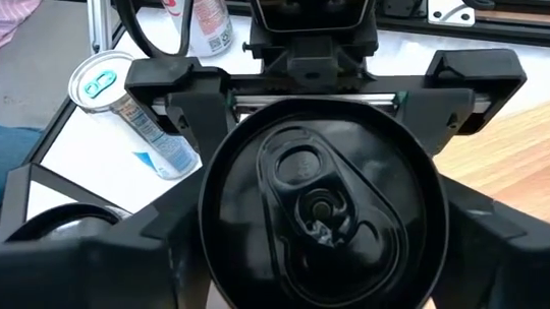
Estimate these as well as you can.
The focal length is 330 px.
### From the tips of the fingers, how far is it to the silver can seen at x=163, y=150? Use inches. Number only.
8

